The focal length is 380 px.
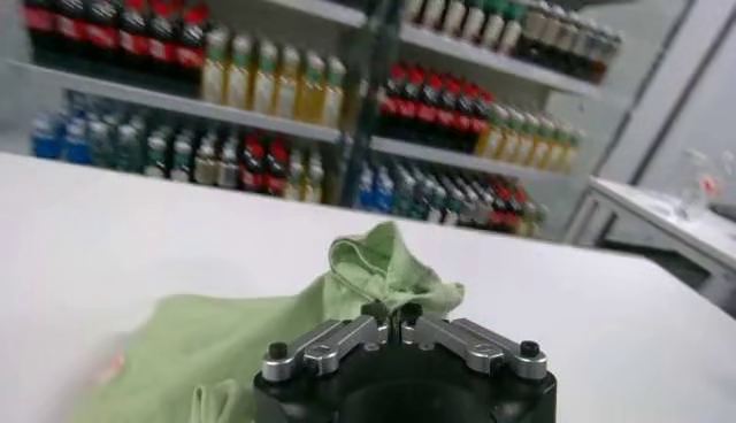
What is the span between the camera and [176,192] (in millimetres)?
499

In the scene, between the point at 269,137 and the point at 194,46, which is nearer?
the point at 194,46

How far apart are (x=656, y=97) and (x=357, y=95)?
2023 mm

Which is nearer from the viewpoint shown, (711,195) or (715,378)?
(715,378)

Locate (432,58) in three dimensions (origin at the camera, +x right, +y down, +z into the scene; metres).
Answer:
(0.254, -0.625, 1.483)

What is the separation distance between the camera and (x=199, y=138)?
1.302 meters

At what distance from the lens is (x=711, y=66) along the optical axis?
2.186 metres

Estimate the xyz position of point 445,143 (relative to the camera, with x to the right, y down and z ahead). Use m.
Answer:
(0.284, -0.273, 1.392)

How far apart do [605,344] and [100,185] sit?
2.170ft

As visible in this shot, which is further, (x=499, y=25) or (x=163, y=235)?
(x=499, y=25)

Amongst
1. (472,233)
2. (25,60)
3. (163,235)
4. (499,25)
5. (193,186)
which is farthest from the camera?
(499,25)

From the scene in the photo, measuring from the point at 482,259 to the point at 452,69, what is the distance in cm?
116.7

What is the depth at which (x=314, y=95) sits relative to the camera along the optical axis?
1212 millimetres

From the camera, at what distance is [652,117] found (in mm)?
2257

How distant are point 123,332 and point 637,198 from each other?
59.29 inches

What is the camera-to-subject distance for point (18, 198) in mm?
400

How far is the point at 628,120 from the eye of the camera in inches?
53.84

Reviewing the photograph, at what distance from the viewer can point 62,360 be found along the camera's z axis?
10.52 inches

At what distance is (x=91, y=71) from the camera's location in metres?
1.041

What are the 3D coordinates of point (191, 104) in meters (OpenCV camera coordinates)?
(-0.516, -0.331, 1.101)

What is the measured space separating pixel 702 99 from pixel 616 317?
2573mm

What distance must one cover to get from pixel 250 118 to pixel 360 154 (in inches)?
14.00

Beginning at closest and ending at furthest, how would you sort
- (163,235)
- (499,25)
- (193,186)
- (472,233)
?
(163,235) < (193,186) < (472,233) < (499,25)
